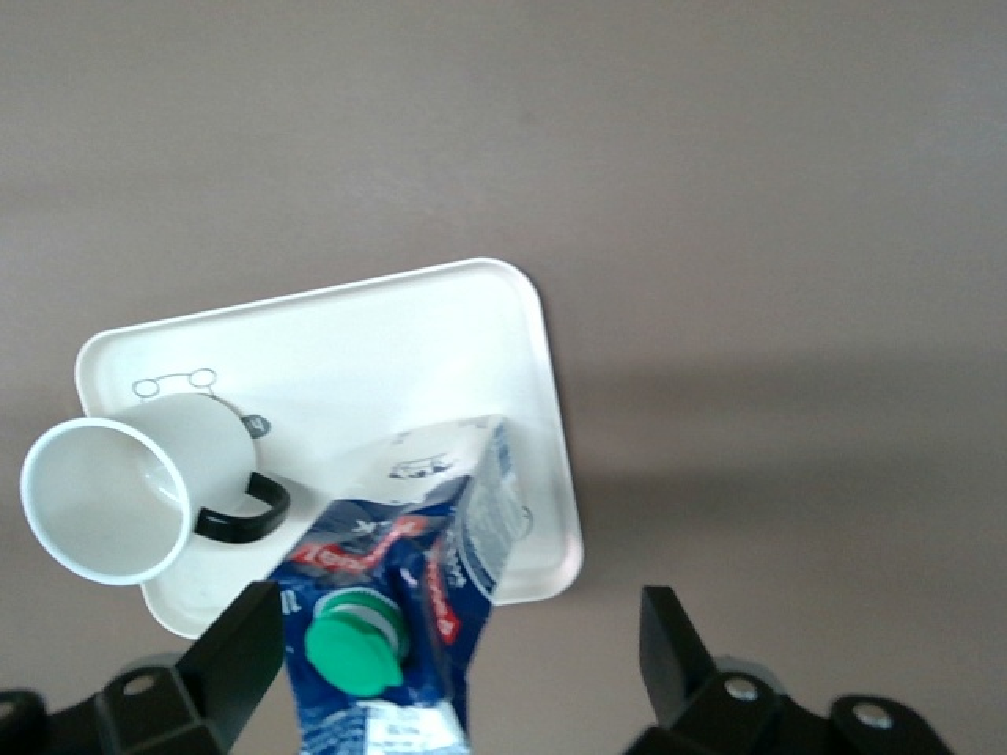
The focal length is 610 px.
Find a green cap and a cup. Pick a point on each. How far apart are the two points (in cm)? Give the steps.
Green cap: pixel (357, 637), depth ≈ 18.9 cm
Cup: pixel (120, 486), depth ≈ 38.6 cm
Difference across the image ≈ 20.1 cm
Depth difference = 38.6 - 18.9 = 19.7 cm
Distance = √(difference across the image² + depth difference²) = √(20.1² + 19.7²) = 28.1 cm
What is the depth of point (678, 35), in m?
0.334
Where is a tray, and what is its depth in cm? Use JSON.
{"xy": [331, 370], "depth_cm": 38.9}
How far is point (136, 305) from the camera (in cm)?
39.4
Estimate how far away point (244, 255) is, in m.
0.381
